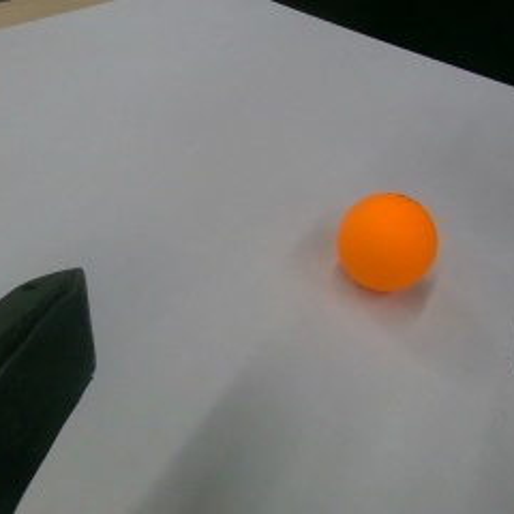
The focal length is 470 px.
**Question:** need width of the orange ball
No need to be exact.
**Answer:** Approximately 0.04 m

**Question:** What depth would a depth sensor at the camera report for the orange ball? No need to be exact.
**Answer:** Approximately 0.18 m

